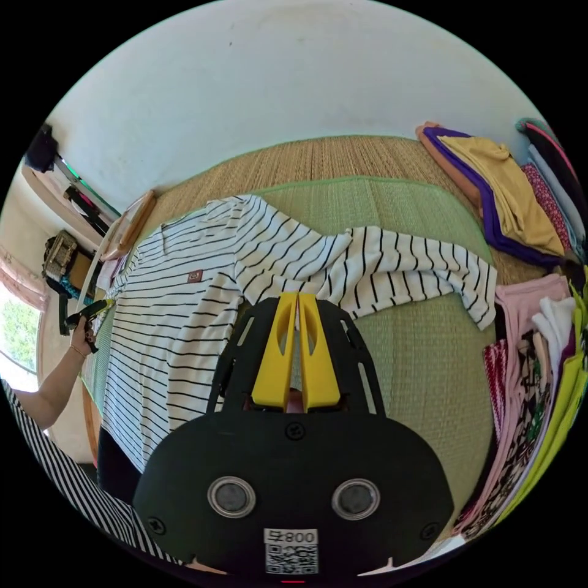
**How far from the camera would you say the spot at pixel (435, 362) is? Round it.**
around 15 centimeters

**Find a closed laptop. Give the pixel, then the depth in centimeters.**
This image doesn't seem to have a closed laptop in it.

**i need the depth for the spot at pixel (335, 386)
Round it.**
around 6 centimeters

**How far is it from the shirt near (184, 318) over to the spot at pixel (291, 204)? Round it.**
around 29 centimeters

